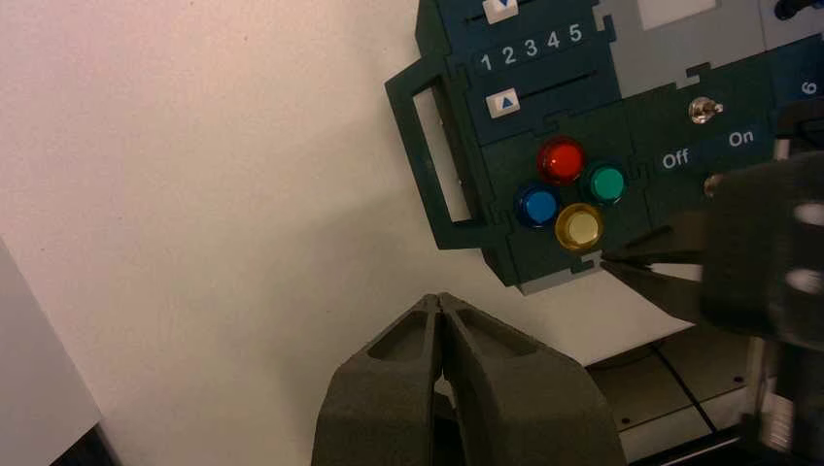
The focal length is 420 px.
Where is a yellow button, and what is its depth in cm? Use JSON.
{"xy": [579, 226], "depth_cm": 28.2}
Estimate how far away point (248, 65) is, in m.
0.33
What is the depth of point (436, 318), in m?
0.12
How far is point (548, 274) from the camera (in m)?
0.30
